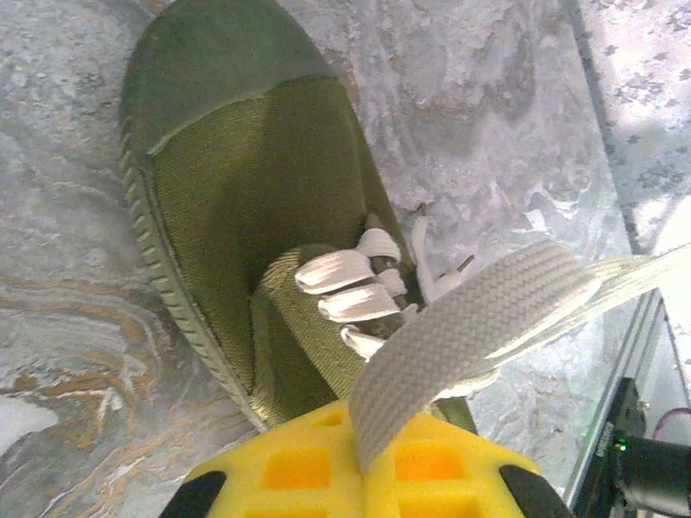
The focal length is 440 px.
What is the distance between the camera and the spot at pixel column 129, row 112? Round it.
The spot at pixel column 129, row 112 sits about 0.13 metres away.

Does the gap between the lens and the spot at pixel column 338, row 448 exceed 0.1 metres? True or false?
False.

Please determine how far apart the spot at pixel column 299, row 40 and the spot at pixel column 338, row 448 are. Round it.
That's roughly 0.14 metres.

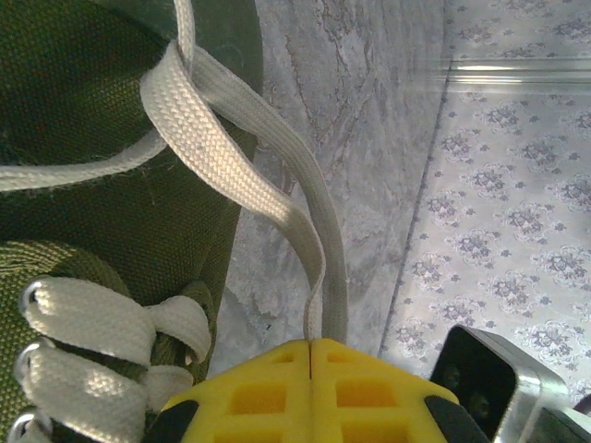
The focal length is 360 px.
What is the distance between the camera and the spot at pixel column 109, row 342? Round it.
The spot at pixel column 109, row 342 sits about 0.07 metres away.

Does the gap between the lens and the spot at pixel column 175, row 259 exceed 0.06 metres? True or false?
True.

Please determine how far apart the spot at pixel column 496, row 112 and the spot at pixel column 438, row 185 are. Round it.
That's roughly 0.16 metres.

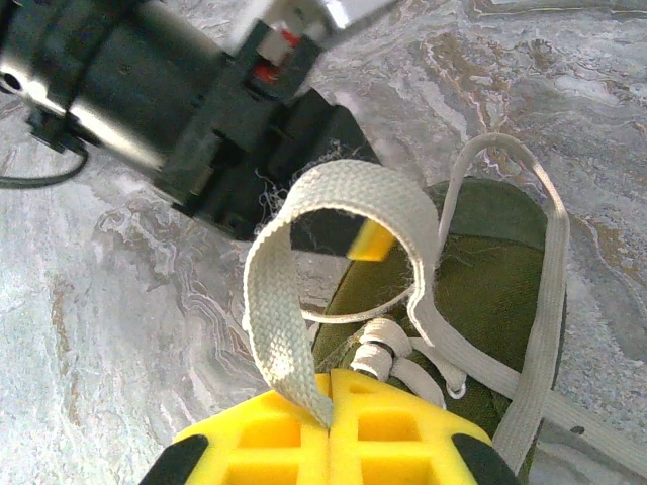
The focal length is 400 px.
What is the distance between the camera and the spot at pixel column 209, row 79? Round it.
The spot at pixel column 209, row 79 sits about 0.13 metres away.

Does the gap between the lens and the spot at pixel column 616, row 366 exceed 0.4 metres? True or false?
False.

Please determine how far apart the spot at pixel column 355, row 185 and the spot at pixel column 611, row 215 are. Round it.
That's roughly 0.20 metres.

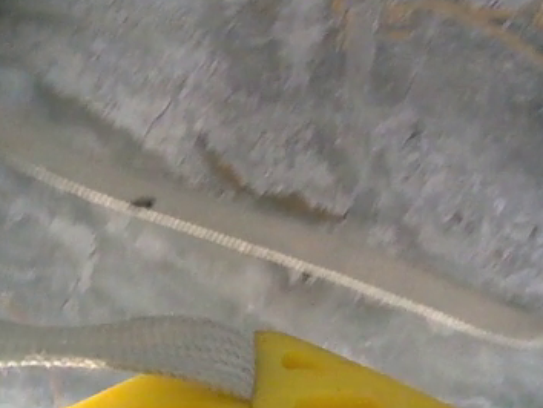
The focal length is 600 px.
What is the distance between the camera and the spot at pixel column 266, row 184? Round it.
The spot at pixel column 266, row 184 sits about 0.15 metres away.

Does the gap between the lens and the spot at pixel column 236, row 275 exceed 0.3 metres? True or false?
False.

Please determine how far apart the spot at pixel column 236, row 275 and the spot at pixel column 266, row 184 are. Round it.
That's roughly 0.02 metres.

